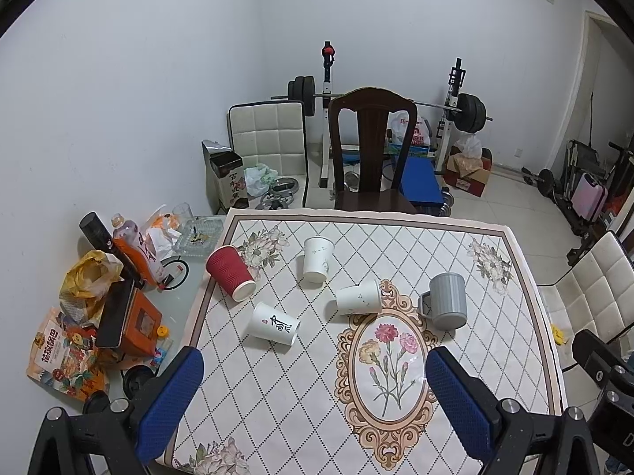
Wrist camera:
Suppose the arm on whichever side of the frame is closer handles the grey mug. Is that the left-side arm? no
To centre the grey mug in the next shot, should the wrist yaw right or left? right
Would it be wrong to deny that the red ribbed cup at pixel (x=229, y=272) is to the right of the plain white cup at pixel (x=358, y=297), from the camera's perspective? no
